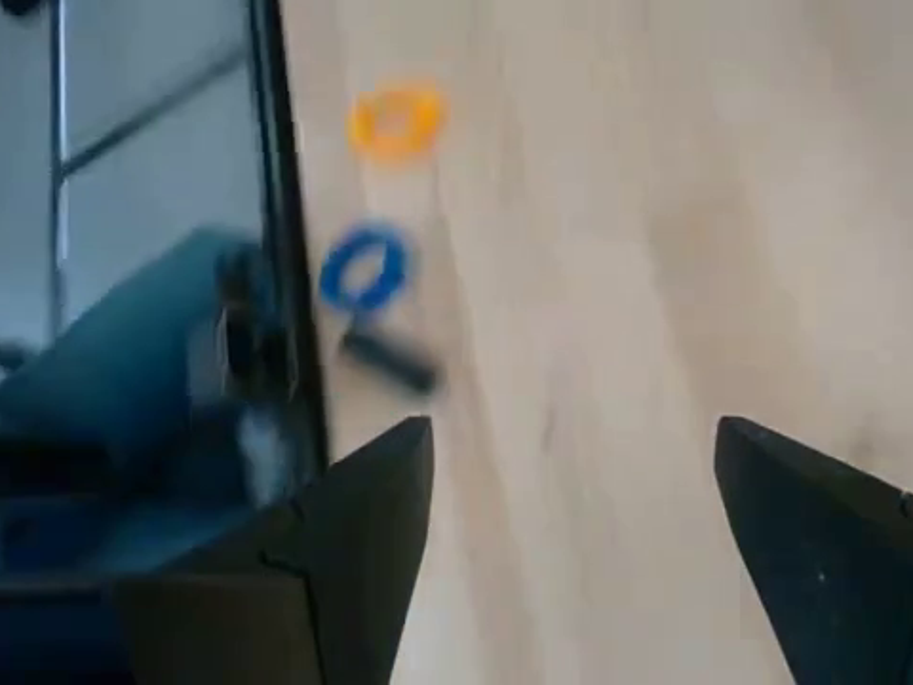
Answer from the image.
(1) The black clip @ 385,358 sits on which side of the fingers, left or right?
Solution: left
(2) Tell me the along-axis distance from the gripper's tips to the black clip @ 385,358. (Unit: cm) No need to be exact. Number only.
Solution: 19
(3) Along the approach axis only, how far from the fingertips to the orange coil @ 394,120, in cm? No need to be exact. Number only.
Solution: 28
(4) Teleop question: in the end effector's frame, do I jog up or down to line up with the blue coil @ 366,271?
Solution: down
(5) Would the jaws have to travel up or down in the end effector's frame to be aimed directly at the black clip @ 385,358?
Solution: down
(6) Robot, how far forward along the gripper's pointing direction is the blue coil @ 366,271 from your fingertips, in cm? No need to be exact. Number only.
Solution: 23
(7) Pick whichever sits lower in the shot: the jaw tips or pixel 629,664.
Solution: pixel 629,664
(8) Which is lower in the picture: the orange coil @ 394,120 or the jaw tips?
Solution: the jaw tips
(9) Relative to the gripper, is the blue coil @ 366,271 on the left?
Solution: yes
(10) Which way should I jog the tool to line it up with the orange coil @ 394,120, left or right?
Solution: left
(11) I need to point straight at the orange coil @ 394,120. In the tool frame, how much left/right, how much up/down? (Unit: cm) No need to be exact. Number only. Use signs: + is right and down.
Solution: -8, -5
